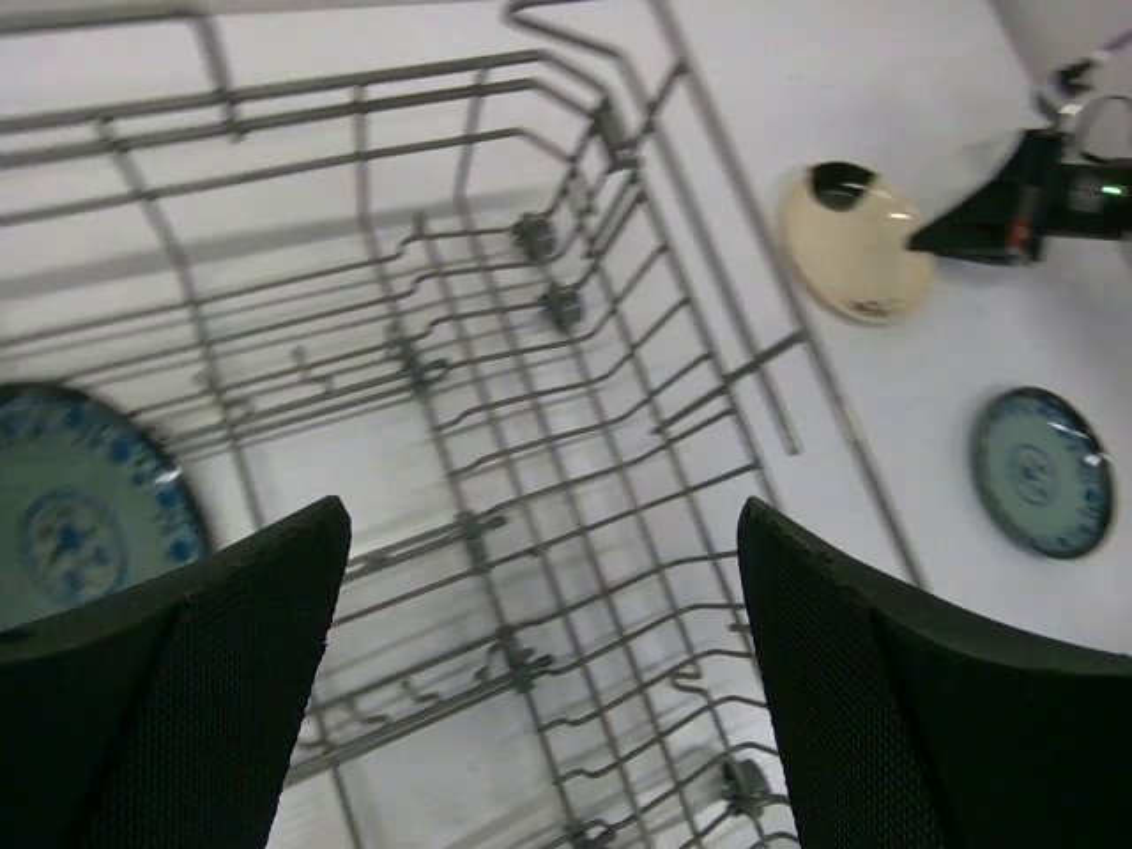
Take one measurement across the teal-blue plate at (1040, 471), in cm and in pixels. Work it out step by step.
True size ≈ 14.9 cm
Edge pixels: (999, 397), (1087, 554)
Size in the image = sqrt((1087 - 999)^2 + (554 - 397)^2) = 180 px
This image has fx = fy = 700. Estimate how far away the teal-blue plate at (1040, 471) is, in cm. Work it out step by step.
Distance = focal length * true size / size in the image = 700 * 14.9 / 180 = 57.9 cm
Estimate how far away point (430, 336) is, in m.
0.461
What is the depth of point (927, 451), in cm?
57.1
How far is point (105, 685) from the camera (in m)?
0.071
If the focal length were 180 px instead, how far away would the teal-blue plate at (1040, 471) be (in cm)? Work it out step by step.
Distance = focal length * true size / size in the image = 180 * 14.9 / 180 = 14.9 cm
